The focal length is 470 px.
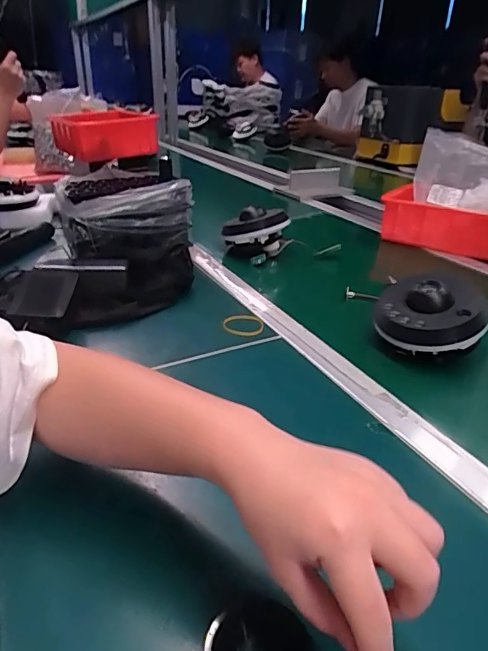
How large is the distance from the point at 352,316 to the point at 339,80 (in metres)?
2.193

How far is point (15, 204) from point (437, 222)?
88.8cm

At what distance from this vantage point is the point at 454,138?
0.971m

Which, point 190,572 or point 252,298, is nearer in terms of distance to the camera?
point 190,572

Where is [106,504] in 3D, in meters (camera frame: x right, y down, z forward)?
(-0.110, 0.144, 0.377)

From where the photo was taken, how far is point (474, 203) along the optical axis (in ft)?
2.887

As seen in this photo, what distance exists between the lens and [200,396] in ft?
1.049

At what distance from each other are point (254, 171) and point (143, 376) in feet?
4.643

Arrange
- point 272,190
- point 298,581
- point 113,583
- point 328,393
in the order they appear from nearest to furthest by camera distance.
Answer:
point 298,581, point 113,583, point 328,393, point 272,190

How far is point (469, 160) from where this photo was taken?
0.972 metres

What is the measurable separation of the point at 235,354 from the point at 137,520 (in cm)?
26.0

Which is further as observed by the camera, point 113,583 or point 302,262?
point 302,262

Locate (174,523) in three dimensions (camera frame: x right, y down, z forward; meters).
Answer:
(-0.053, 0.152, 0.360)

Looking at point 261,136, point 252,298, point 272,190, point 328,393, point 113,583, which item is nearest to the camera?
point 113,583

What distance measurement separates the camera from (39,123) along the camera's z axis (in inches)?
57.61

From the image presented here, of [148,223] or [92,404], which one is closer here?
[92,404]

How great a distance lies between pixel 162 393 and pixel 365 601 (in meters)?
0.179

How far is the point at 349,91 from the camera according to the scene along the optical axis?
2474 millimetres

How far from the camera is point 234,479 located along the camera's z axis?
26.5cm

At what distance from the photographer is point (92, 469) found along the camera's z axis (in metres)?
0.410

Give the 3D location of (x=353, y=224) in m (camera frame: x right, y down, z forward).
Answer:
(0.264, -0.244, 1.124)

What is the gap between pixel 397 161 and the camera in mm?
1802

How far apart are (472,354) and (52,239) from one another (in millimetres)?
792
